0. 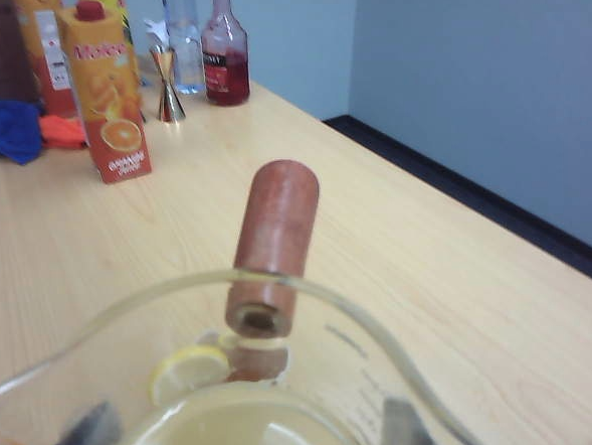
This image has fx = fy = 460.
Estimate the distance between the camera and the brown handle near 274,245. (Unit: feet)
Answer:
0.3 feet
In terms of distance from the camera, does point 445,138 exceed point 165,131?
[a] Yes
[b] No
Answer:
[a]
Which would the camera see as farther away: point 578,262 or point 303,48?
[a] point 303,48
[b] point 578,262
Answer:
[a]
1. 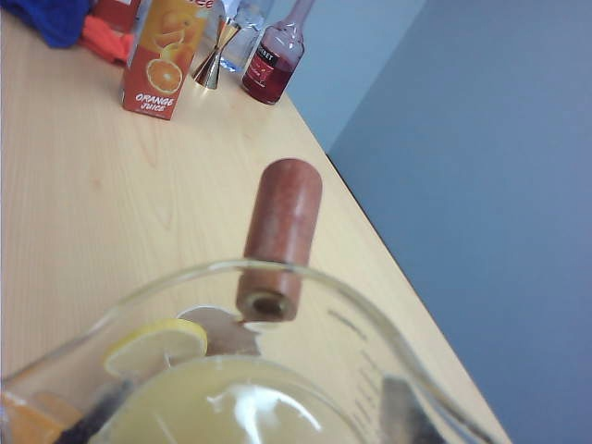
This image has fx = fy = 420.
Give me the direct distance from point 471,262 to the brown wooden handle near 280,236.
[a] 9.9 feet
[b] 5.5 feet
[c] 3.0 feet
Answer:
[b]
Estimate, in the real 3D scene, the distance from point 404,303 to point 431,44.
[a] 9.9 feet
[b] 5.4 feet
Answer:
[b]
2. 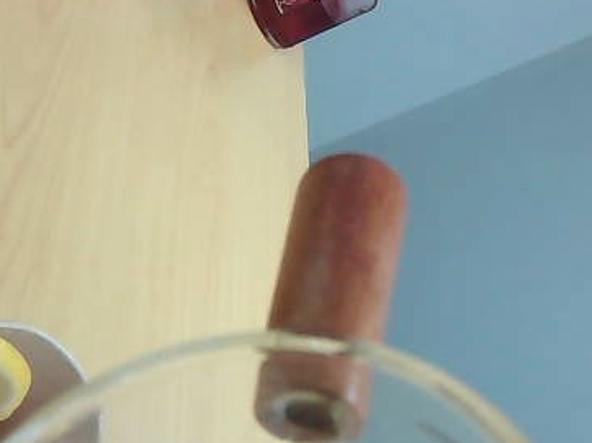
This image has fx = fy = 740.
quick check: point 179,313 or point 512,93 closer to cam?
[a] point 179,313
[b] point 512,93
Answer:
[a]
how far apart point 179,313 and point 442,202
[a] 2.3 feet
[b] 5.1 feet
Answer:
[b]
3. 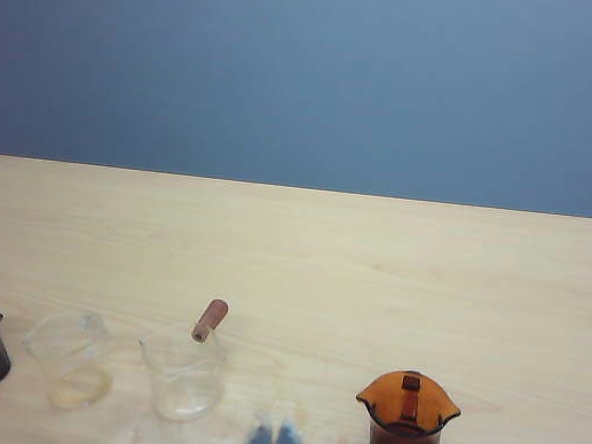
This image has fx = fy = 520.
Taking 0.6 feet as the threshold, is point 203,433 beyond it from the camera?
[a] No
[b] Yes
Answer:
[b]
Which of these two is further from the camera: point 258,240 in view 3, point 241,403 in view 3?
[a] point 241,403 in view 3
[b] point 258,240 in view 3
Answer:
[b]
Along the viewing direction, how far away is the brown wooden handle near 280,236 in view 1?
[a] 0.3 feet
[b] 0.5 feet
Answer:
[a]
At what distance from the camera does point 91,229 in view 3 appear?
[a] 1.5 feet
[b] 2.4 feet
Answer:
[b]
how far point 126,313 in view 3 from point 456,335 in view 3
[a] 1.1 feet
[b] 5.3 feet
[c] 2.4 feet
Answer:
[a]
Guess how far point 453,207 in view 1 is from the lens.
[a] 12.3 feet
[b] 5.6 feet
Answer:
[b]
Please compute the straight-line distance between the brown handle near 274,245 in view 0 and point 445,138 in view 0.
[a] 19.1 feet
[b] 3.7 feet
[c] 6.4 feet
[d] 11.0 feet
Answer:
[c]
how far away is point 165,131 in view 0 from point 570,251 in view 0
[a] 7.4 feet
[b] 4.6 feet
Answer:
[b]
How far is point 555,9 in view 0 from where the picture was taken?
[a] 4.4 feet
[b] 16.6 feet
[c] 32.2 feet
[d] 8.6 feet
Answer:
[a]
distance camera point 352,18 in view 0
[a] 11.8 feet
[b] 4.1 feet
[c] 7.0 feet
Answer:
[c]
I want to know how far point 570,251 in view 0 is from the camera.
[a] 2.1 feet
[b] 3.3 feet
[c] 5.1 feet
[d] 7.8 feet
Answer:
[c]
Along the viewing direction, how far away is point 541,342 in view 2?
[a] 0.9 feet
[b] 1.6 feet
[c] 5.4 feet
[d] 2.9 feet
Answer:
[c]
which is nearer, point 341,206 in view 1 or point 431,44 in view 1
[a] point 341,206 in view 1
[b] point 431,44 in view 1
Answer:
[a]
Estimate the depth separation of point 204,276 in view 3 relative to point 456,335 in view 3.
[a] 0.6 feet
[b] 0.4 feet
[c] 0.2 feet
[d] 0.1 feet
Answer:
[b]
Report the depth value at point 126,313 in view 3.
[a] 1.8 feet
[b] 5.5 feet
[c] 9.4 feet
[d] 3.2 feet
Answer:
[a]
